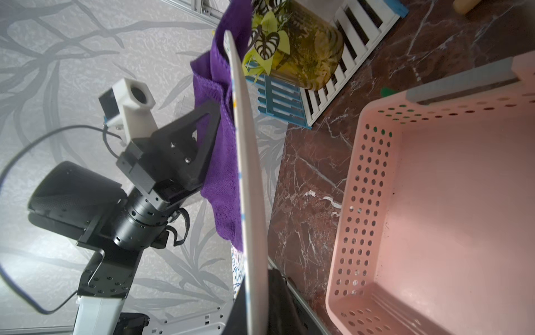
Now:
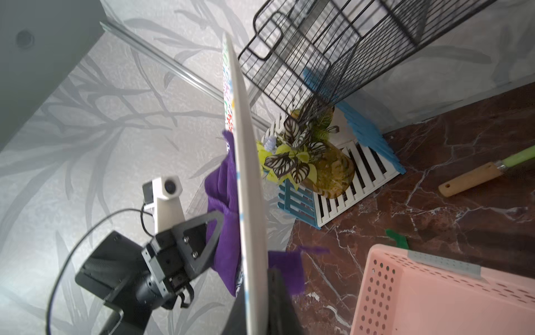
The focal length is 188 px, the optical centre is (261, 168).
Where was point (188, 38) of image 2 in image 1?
out of view
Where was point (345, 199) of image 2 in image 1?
[335, 82]
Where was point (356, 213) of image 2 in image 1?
[348, 94]
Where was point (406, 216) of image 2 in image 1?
[407, 68]
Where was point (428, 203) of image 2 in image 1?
[437, 38]
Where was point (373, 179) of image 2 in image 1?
[366, 41]
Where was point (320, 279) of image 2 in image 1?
[314, 176]
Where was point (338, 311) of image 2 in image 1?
[333, 199]
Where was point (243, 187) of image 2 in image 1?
moved
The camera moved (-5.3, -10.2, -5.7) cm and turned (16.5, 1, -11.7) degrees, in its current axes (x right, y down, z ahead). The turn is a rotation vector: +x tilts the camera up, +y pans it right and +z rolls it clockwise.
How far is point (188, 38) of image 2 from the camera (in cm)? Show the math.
Match in image 1: out of view, so can't triangulate
Estimated depth ≈ 59.2 cm
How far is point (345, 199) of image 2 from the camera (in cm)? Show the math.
Match in image 1: (335, 82)
Lens distortion: small, but non-square pixels can throw off triangulation
Estimated depth ≈ 55.2 cm
